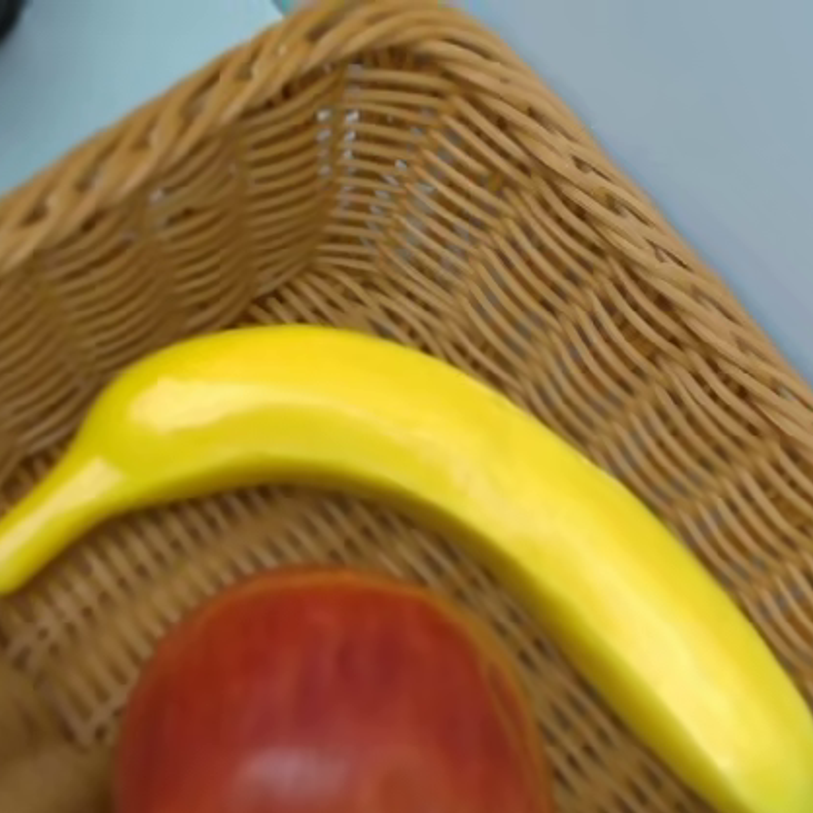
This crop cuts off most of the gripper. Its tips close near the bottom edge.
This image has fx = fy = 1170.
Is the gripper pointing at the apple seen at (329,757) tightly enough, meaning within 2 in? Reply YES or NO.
YES

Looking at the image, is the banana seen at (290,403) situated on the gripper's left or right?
left

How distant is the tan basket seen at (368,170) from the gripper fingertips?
approximately 7 in

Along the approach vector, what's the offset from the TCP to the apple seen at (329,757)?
approximately 2 in

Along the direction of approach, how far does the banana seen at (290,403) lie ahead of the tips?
approximately 5 in

